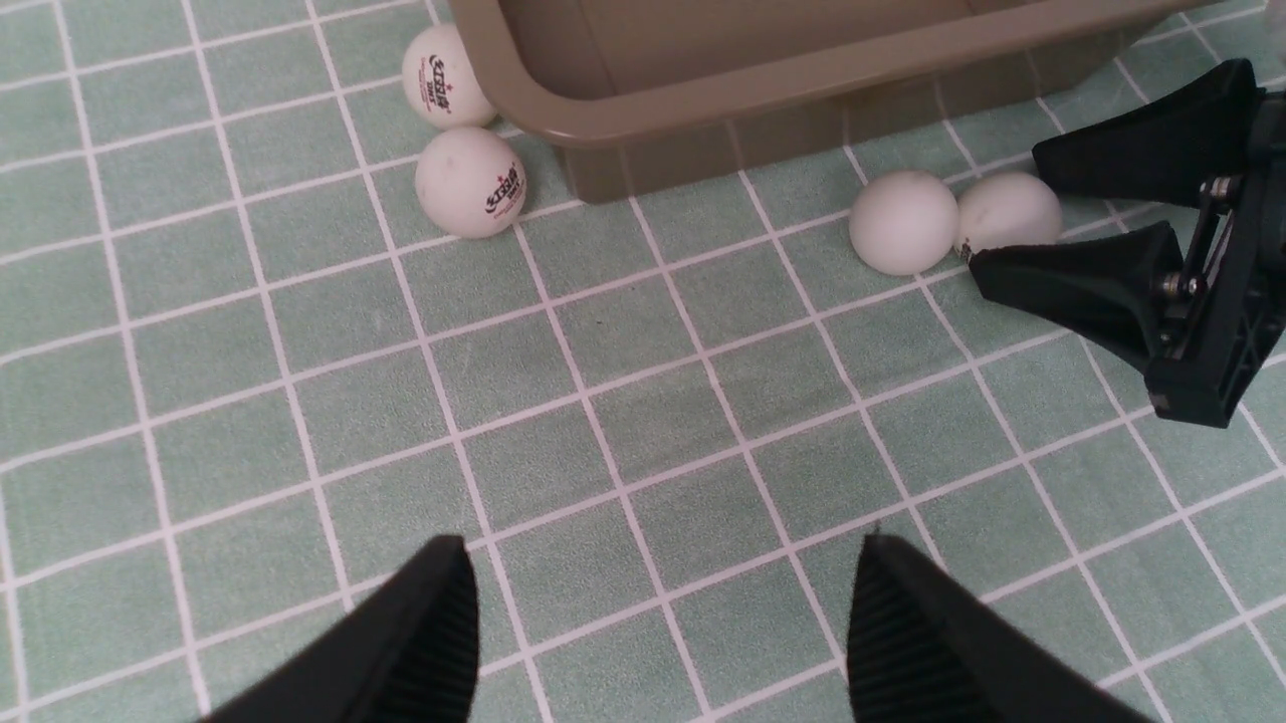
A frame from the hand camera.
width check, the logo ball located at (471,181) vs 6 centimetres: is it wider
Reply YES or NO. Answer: NO
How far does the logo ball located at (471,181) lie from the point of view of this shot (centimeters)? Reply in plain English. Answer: Looks like 32.3 centimetres.
